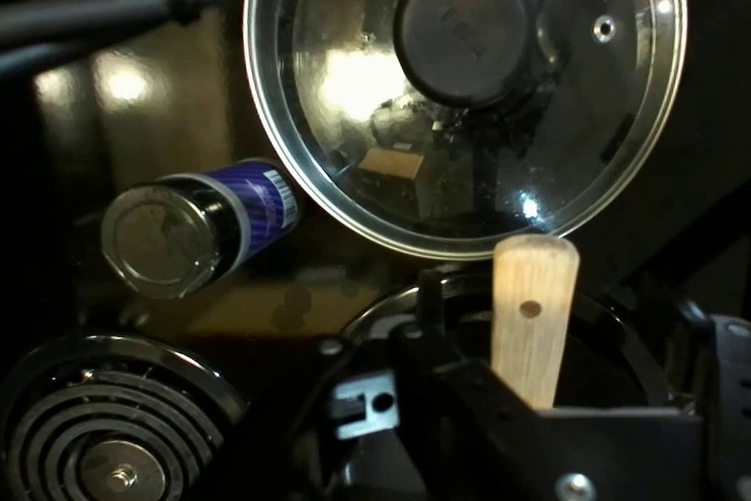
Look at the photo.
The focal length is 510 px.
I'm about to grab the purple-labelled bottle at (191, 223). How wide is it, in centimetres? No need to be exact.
roughly 4 centimetres
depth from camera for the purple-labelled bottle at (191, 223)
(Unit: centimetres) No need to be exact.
roughly 19 centimetres
